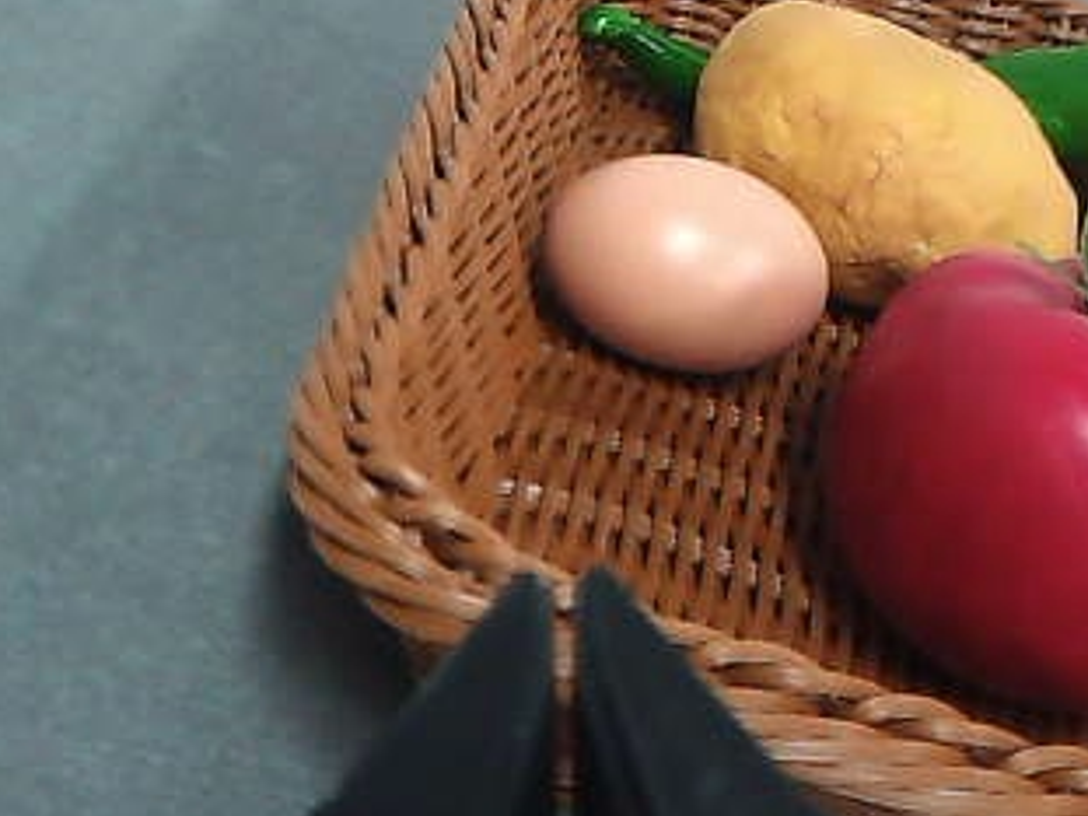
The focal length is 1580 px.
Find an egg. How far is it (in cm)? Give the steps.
Pixel: (690, 267)
Opposite edges: (548, 217), (820, 308)
Span in the image = sqrt((820 - 548)**2 + (308 - 217)**2) = 287 px
True span ~ 5.8 cm
Distance = focal length * true span / span in the image = 1580 * 5.8 / 287 = 31.9 cm
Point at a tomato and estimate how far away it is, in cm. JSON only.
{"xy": [1065, 513], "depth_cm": 24.7}
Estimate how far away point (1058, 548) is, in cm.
24.7
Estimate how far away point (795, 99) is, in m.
0.35
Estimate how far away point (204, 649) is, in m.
0.25
